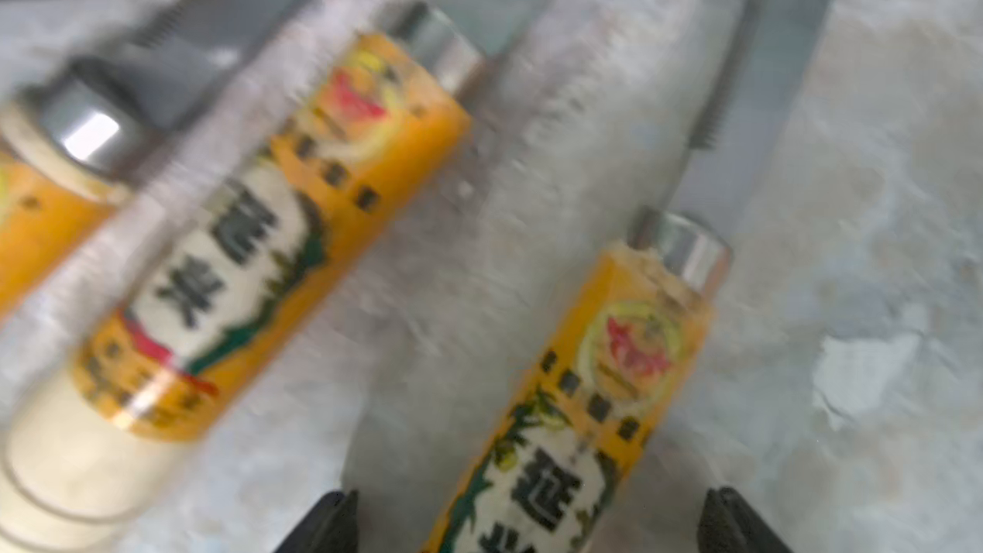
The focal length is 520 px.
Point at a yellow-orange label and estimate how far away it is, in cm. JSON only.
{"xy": [302, 209], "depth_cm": 7.6}
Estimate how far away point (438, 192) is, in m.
0.093
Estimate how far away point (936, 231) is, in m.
0.098
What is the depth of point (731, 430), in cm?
9.9
